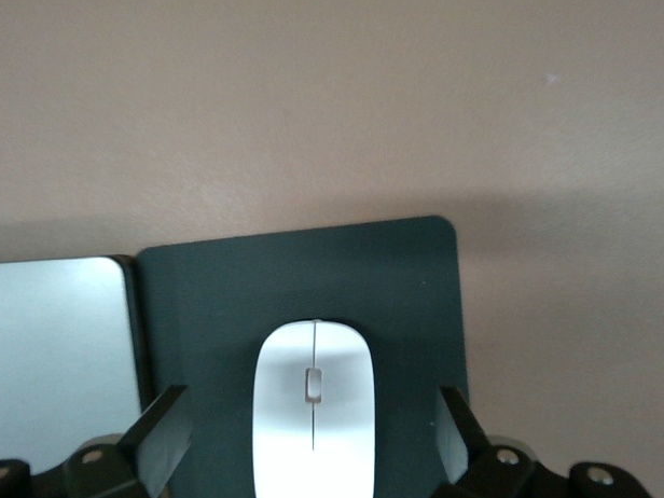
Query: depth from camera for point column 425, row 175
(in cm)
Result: 20.5cm, roughly.
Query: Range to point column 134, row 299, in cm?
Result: I'd say 20.7cm.
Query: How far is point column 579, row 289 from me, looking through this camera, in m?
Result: I'd estimate 0.207m.
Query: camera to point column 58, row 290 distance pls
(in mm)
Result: Approximately 201mm.
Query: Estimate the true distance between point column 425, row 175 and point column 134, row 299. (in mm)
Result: I'd say 156mm.
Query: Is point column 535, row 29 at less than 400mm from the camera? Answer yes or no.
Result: yes
